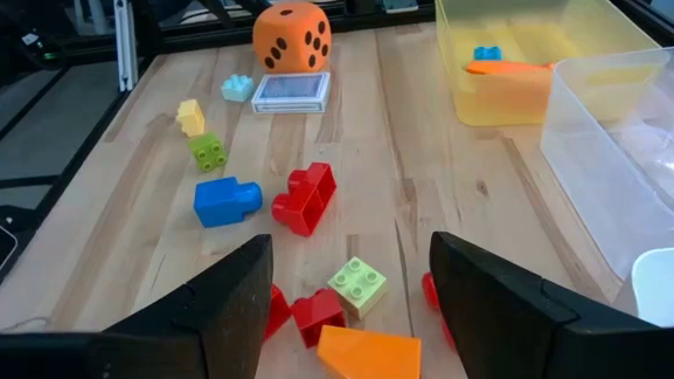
How far off is the green block near (358, 280) from whoever took this picture?
Answer:
281 mm
Measure how much further back the orange block near (369, 356) is relative to the point at (493, 316).
Answer:
154 mm
What is the distance between the camera and the point at (657, 101)?
Answer:
415 mm
